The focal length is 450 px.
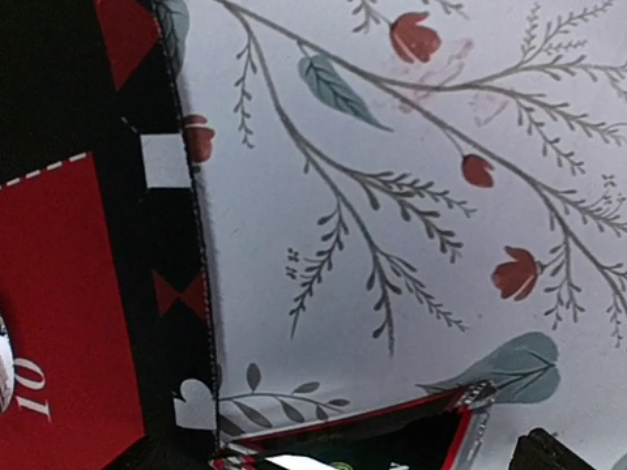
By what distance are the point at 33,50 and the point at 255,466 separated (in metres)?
0.119

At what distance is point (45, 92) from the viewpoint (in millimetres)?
93

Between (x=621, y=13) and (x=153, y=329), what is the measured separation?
0.134 m

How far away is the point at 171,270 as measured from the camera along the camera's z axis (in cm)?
9.5

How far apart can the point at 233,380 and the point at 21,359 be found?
6.4 centimetres

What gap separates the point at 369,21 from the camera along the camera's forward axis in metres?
0.085

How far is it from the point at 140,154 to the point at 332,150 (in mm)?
42

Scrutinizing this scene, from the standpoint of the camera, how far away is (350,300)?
0.308 ft

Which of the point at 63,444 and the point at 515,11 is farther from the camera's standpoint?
the point at 63,444

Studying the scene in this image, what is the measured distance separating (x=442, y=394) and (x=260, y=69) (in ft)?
0.269

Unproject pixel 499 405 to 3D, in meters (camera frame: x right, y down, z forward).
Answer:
(0.044, 0.041, 0.094)

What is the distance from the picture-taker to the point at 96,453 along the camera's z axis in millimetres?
106

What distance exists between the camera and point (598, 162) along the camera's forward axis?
85 mm

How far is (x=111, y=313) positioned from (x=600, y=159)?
11.9cm

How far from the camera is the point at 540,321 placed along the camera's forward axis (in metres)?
0.091

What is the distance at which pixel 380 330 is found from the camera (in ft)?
0.310

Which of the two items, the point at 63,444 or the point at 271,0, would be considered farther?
the point at 63,444

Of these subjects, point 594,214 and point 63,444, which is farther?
point 63,444

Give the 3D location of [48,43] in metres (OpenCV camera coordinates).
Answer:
(-0.067, -0.048, 0.091)

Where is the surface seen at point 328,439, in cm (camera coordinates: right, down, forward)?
(0.3, 4.8, 9.6)

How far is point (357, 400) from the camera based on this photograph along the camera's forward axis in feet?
0.320
